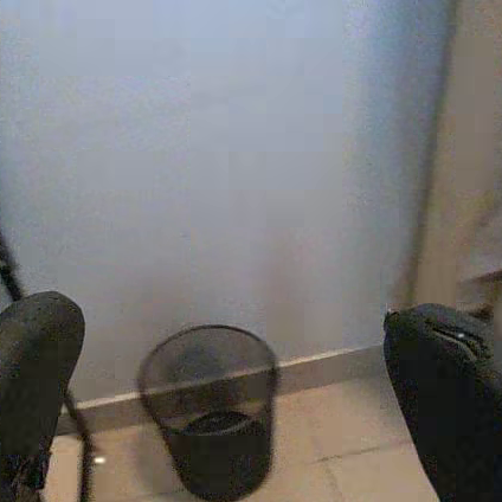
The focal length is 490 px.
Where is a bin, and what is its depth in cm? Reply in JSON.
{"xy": [207, 407], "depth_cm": 102.5}
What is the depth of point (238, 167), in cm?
77.8
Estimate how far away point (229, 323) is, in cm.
94.8
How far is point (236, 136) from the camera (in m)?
0.751
